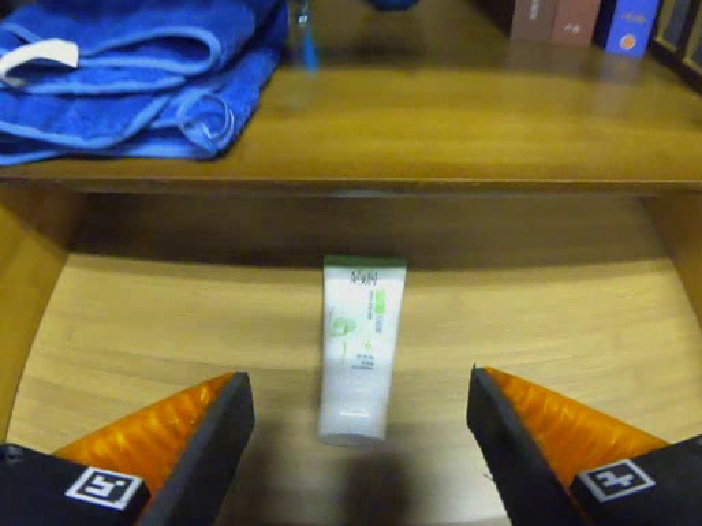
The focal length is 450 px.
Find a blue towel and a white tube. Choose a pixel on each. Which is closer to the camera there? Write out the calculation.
Blue towel: at (159, 33), depth ≈ 19.9 cm
White tube: at (365, 279), depth ≈ 29.6 cm
Compare the depths: 19.9 < 29.6
Answer: blue towel
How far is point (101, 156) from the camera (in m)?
0.213
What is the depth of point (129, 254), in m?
0.313
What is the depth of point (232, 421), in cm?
11.7
